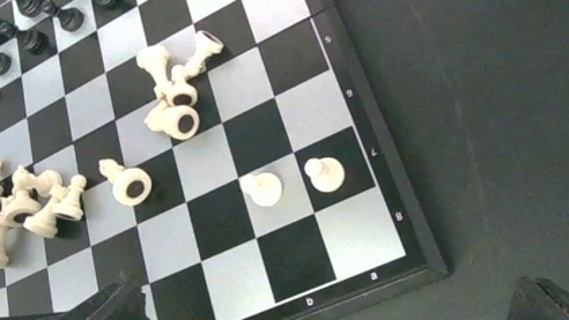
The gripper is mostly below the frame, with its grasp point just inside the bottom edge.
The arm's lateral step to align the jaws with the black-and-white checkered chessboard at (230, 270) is 0.045 m to the left.
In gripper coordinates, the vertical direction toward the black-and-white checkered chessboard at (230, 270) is down.
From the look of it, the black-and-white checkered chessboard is 0.253 m from the camera.
